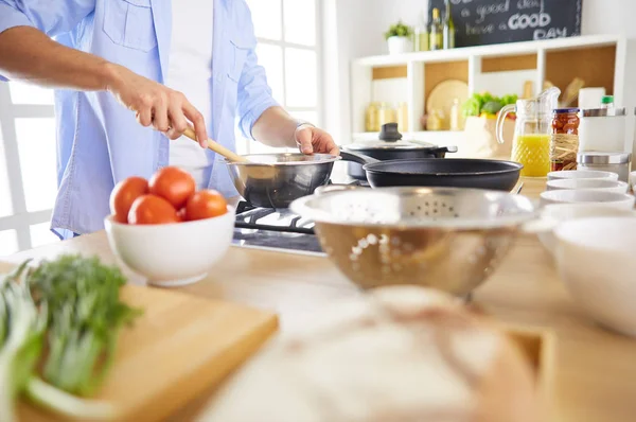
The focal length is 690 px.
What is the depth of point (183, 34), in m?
1.744
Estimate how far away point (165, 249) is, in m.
0.839
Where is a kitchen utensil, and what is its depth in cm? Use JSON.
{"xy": [417, 234], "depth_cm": 70.5}
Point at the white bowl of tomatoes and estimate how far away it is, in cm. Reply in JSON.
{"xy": [169, 227], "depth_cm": 83.6}
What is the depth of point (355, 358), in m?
0.527
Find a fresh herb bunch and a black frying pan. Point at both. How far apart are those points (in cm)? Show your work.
Fresh herb bunch: at (80, 319), depth ≈ 64.6 cm
Black frying pan: at (440, 173), depth ≈ 121.3 cm
Gap across the image ≈ 46.6 cm
Depth gap = 121.3 − 64.6 = 56.7 cm
Distance = √(gap across the image² + depth gap²) = √(46.6² + 56.7²) = 73.4 cm
